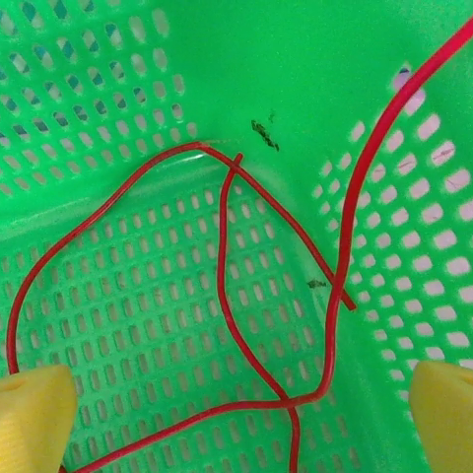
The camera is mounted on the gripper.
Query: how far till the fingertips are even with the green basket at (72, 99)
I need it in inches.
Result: 2.7 inches.
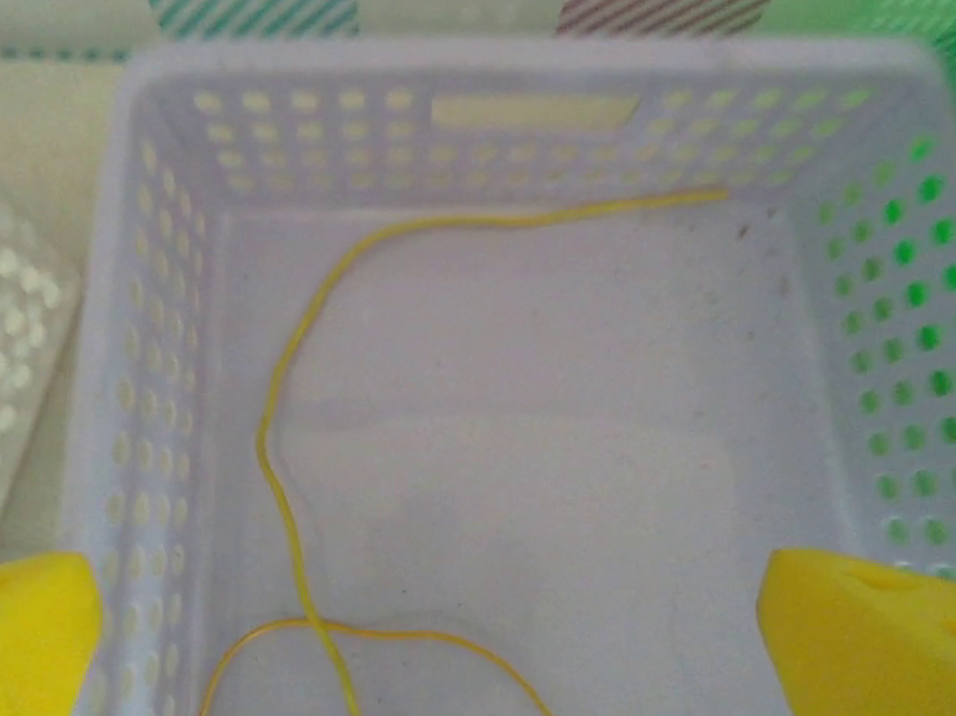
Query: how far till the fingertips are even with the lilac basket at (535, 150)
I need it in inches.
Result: 6.9 inches.
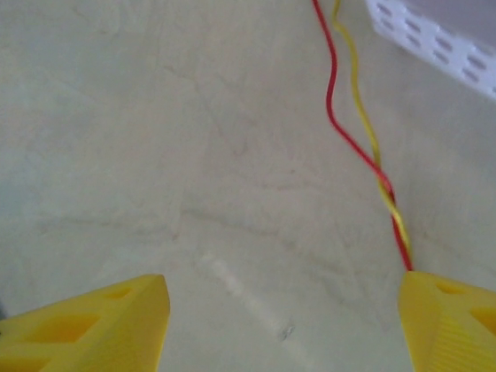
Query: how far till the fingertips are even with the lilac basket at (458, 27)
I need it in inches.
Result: 1.5 inches.
